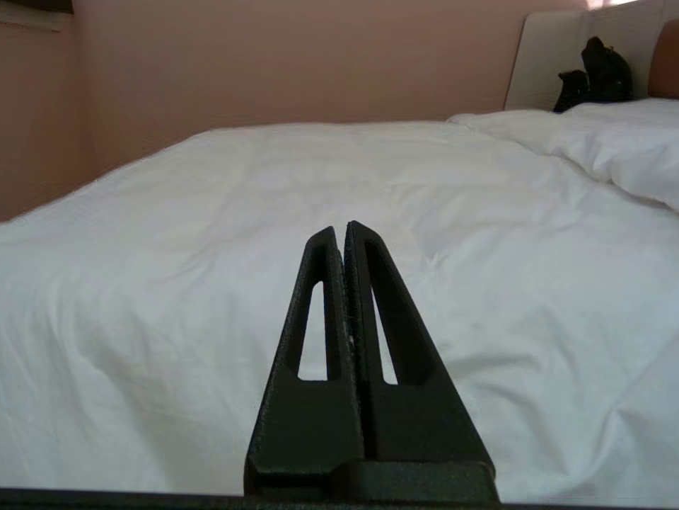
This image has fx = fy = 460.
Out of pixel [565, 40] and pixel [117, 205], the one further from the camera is pixel [565, 40].
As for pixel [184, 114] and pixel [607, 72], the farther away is pixel [184, 114].
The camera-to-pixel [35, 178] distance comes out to 2.02 m.
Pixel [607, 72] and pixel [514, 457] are 2.21 m apart.
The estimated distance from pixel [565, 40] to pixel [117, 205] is 2.57 m.
